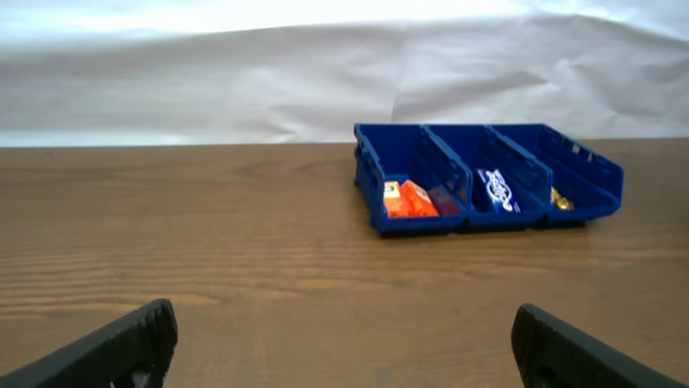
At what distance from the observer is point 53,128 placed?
55.1 centimetres

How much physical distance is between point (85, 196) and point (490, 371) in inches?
19.54

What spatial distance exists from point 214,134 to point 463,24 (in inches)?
17.21

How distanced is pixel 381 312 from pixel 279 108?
0.385 meters

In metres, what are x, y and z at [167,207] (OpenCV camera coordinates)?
(-0.213, 0.016, 0.436)

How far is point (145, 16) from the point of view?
0.486 m

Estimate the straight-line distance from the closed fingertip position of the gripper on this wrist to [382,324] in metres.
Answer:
0.222

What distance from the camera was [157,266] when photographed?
0.348 metres

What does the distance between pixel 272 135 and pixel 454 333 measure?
0.429m

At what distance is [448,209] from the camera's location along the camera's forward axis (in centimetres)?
40.5

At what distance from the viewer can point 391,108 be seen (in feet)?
1.973

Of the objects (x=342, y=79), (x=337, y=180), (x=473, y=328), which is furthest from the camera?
(x=342, y=79)

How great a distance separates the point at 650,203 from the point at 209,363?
1.998ft

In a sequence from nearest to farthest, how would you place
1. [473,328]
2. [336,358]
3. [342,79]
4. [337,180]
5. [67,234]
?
[336,358] < [473,328] < [67,234] < [337,180] < [342,79]

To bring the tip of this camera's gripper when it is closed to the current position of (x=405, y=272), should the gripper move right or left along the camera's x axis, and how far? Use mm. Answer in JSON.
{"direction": "right", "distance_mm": 70}

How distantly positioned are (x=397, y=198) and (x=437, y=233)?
0.063 m

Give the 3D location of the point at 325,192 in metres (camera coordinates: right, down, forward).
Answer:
(-0.015, -0.004, 0.484)

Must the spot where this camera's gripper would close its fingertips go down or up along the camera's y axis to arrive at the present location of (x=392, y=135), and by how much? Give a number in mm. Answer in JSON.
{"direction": "up", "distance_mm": 120}

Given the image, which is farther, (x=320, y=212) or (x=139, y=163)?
(x=139, y=163)

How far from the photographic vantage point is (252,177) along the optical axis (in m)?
0.508

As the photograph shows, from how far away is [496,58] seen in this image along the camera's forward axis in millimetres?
581

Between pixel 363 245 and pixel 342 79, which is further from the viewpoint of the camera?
pixel 342 79

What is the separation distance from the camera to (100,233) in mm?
387

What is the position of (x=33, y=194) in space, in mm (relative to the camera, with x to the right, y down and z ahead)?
(-391, -1, 446)

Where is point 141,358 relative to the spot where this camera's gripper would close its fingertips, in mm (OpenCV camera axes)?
(-49, 5, -10)

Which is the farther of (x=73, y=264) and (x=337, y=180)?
(x=337, y=180)

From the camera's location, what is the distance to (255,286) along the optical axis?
1.087ft
